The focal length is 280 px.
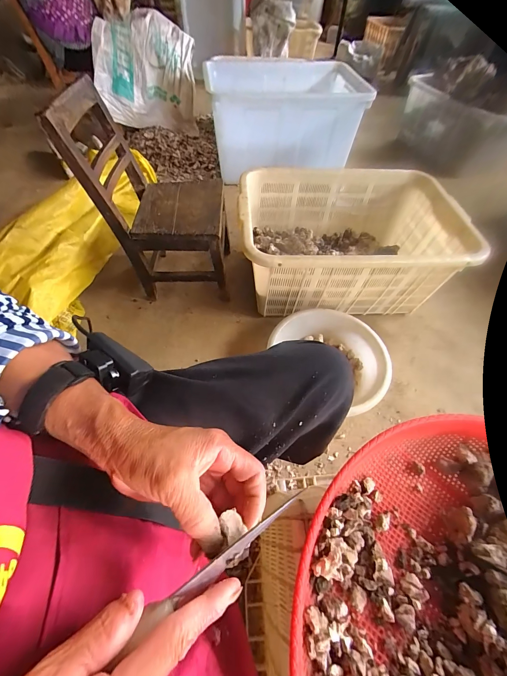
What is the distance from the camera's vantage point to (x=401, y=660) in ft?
0.97

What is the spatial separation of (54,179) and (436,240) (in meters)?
1.62

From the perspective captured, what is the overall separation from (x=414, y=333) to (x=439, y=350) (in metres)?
0.09

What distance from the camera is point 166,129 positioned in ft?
4.51

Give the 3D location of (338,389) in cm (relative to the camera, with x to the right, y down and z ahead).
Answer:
(10.7, 6.5, 34.6)

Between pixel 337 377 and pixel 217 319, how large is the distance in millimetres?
602

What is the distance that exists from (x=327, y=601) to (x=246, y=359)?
0.949ft

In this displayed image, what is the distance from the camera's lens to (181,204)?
0.79 meters

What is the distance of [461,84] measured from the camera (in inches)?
52.89

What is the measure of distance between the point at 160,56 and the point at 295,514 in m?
1.76

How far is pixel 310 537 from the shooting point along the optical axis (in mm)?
303

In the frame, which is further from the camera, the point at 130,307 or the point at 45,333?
the point at 130,307

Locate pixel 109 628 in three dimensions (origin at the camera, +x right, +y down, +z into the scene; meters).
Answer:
(-0.081, 0.163, 0.155)

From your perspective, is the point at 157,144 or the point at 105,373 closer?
the point at 105,373

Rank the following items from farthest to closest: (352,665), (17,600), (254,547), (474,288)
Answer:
1. (474,288)
2. (254,547)
3. (352,665)
4. (17,600)

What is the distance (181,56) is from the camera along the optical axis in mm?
1228

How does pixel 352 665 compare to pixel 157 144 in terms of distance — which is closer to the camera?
pixel 352 665

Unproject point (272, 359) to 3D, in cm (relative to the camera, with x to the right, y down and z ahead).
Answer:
(2.5, 2.7, 35.7)

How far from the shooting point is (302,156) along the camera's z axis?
4.279 feet

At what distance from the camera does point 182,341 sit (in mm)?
818

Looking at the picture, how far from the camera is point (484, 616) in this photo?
0.988 ft

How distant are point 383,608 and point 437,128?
82.72 inches

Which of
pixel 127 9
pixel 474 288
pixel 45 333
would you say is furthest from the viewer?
pixel 127 9
